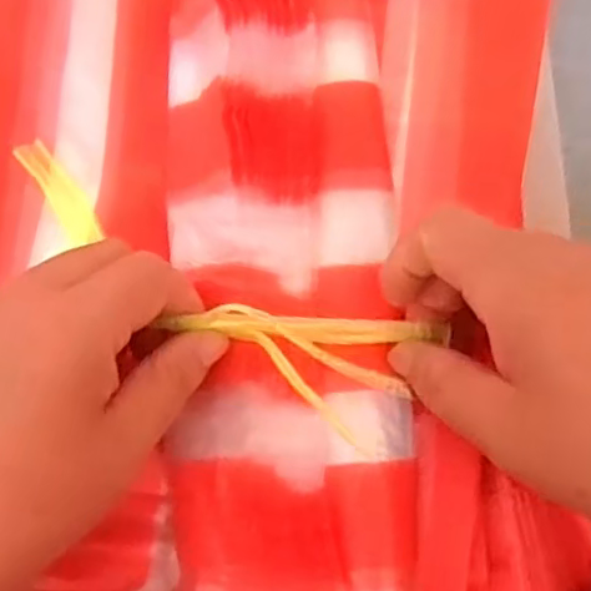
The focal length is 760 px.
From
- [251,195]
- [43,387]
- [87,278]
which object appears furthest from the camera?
[251,195]

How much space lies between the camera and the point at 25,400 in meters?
0.225

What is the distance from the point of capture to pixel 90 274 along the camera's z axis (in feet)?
0.838

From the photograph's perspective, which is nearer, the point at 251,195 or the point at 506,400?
the point at 506,400

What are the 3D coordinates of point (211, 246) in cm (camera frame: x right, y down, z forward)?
(-3.3, -1.9, 29.4)

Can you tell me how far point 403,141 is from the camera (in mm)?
335

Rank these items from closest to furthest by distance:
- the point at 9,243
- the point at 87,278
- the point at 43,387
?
the point at 43,387 < the point at 87,278 < the point at 9,243

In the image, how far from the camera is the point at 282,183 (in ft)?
0.955

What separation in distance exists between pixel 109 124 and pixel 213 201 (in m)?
0.082

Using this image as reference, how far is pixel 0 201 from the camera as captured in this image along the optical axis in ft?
1.077

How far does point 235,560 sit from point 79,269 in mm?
120

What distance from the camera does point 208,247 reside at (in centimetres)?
29.5

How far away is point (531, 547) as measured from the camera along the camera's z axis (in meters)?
0.307

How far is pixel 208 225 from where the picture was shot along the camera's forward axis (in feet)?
0.967

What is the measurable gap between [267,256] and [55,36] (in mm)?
149

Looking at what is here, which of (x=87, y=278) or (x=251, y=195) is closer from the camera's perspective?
(x=87, y=278)

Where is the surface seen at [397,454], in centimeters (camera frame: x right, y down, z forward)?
(3.9, 6.1, 28.9)

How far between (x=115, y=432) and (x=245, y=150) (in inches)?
4.54

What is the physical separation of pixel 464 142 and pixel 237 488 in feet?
0.571

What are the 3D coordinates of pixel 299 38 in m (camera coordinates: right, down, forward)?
(0.002, -0.100, 0.302)

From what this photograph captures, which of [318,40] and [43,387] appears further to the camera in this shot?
[318,40]

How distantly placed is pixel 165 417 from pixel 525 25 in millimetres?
230

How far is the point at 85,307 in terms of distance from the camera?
0.796 feet
